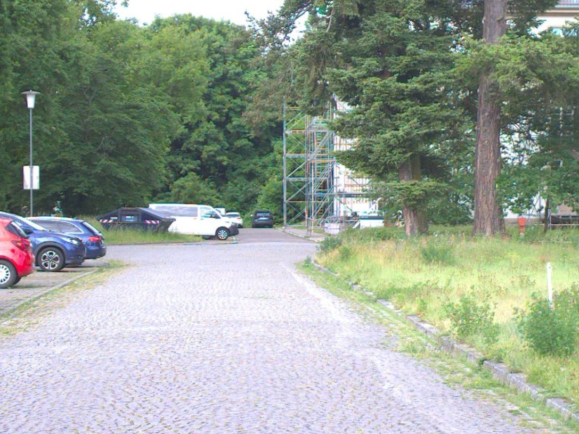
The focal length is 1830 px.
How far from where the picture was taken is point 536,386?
15.9 meters

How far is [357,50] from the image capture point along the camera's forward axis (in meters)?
61.1

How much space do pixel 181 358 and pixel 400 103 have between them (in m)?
41.6

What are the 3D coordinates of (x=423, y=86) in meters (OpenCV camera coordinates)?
(4.37, -4.23, 59.36)

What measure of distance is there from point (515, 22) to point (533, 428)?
155 feet

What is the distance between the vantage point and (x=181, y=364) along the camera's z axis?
18238 mm

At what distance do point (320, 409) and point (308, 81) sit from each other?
49.9 metres

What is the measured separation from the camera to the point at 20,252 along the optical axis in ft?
124

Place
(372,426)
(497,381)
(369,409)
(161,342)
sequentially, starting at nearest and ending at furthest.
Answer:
1. (372,426)
2. (369,409)
3. (497,381)
4. (161,342)

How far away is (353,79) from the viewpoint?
59.7m

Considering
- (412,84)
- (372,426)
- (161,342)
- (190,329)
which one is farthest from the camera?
(412,84)

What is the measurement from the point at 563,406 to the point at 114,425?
3.66 metres

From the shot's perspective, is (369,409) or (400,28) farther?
(400,28)

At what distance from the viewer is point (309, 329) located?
23982 millimetres

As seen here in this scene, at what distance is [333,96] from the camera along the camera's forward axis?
203ft

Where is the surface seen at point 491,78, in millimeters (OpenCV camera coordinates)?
(6355, -4319, 57358)

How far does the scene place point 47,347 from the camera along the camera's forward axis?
21285 mm

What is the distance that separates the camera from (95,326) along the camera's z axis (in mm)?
25000

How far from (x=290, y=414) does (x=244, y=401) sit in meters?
1.07

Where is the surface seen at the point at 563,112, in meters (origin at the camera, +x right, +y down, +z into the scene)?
(8.67, -3.28, 57.74)

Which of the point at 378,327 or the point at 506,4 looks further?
the point at 506,4

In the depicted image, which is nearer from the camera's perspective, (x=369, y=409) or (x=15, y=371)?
(x=369, y=409)

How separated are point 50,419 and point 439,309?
40.4ft
